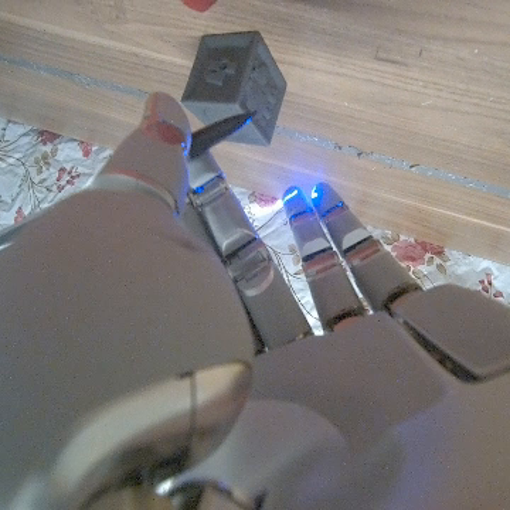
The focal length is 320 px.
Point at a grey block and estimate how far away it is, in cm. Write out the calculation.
Location: (235, 82)
Opposite edges: (191, 69), (283, 99)
Span in pixels = sqrt((283 - 191)^2 + (99 - 69)^2) = 97 px
Actual span: about 7.4 cm
Distance = focal length * actual span / span in pixels = 320 * 7.4 / 97 = 24.4 cm
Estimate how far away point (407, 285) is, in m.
0.110
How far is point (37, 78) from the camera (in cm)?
42.2
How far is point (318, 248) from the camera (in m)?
0.143
